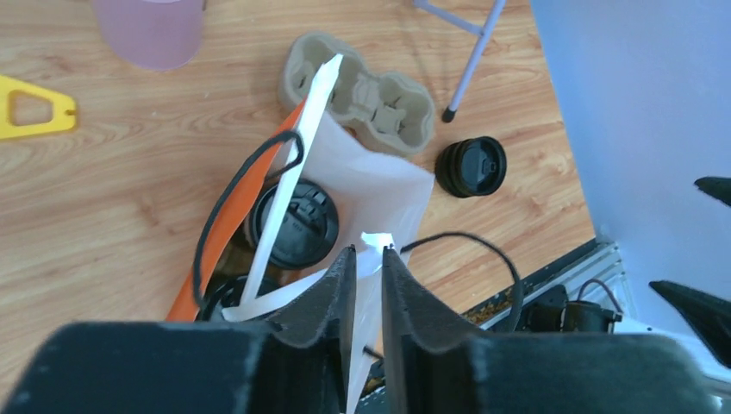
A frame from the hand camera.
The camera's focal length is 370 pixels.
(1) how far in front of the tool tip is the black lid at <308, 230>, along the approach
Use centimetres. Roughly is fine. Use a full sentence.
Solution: The black lid at <308, 230> lies ahead of the gripper tips, along the gripper axis, by 13 cm.
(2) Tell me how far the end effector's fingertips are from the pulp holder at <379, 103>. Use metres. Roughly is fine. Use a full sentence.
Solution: Right now, the pulp holder at <379, 103> is 0.42 m from the gripper tips.
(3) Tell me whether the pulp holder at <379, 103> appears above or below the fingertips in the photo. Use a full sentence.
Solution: The pulp holder at <379, 103> appears above the fingertips in the photo.
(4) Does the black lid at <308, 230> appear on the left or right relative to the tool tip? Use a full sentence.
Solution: With the gripper as reference, the black lid at <308, 230> sits to the left.
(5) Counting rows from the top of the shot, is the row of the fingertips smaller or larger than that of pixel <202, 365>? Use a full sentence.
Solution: The row number is smaller for the fingertips.
